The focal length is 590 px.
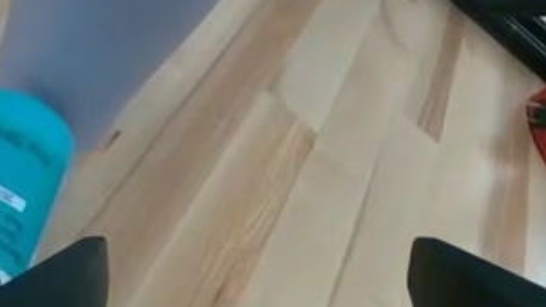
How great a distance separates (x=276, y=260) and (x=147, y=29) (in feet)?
0.483

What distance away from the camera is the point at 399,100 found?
44.6 centimetres

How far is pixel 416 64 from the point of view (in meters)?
0.491

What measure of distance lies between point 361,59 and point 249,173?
0.558 ft

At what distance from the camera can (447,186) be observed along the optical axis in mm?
422

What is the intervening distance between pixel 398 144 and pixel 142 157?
19.9 centimetres

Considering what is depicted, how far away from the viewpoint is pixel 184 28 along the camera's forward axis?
20.7 cm

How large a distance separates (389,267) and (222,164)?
0.115m

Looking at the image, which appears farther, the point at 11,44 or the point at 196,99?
the point at 196,99

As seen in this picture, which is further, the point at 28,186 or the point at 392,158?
the point at 392,158

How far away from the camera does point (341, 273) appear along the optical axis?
322mm

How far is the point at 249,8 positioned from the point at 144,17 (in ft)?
0.711

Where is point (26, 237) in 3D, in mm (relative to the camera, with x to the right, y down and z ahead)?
(-82, 28, 187)

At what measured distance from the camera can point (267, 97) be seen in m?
0.363

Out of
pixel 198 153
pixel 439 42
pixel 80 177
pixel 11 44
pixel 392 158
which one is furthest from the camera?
pixel 439 42

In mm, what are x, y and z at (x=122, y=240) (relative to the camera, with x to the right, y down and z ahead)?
(-67, 39, 256)

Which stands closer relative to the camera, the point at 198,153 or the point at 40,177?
the point at 40,177

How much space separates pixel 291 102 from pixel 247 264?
123mm

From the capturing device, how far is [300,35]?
16.44 inches

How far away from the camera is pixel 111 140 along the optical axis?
0.280 m

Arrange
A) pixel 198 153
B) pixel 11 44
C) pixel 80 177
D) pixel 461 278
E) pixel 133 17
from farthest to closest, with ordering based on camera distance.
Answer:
pixel 198 153
pixel 80 177
pixel 11 44
pixel 133 17
pixel 461 278

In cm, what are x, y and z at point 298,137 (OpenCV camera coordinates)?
(1.4, -1.0, 36.0)

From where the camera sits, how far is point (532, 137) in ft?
1.759
